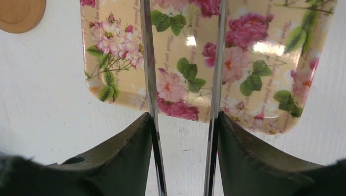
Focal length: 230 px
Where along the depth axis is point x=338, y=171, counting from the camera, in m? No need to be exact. The depth is 0.03 m.
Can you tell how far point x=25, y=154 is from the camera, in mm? Estimated at 345 mm.
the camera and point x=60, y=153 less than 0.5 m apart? yes
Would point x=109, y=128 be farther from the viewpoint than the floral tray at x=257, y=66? yes
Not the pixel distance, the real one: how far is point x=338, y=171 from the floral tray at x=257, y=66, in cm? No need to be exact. Roughly 18 cm.
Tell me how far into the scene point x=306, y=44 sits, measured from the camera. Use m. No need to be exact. It's roughly 0.18 m from the lens.
